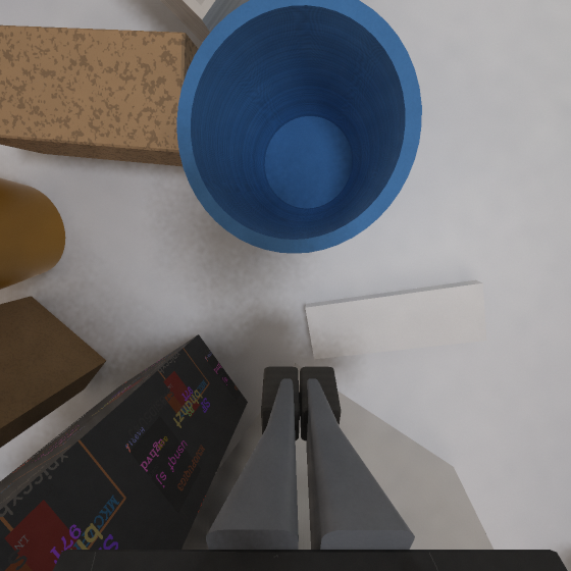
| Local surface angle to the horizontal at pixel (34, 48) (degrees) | 0° |
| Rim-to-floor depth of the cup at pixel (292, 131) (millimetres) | 58 mm |
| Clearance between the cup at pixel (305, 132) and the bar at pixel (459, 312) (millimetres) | 41 mm |
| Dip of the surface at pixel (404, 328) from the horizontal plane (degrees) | 0° |
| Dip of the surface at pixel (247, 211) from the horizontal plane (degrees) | 83° |
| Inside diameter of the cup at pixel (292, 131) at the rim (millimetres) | 62 mm |
